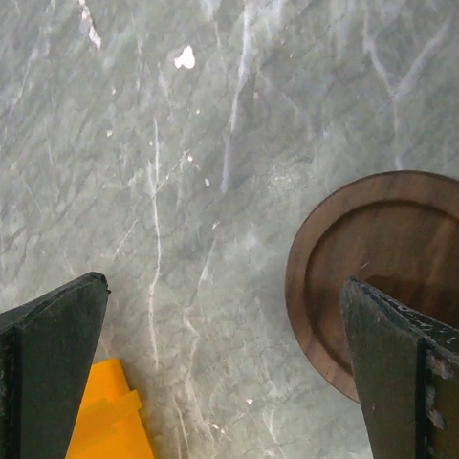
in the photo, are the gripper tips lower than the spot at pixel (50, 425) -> no
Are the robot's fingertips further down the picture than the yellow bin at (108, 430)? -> no
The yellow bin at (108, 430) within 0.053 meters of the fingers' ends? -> no
